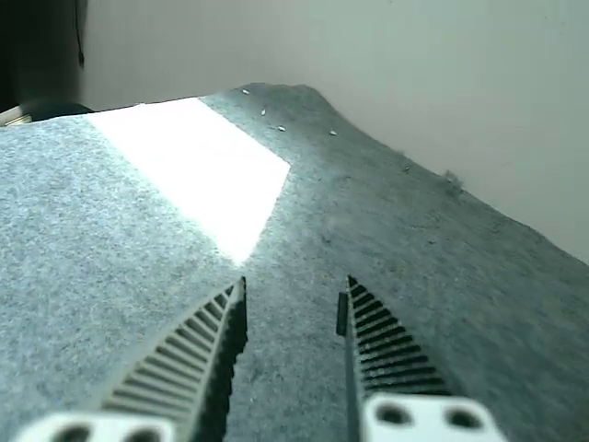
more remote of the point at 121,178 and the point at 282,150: the point at 282,150
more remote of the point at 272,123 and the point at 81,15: the point at 81,15
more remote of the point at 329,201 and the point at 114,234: the point at 329,201
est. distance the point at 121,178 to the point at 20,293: 133 mm
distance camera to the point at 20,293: 243 mm
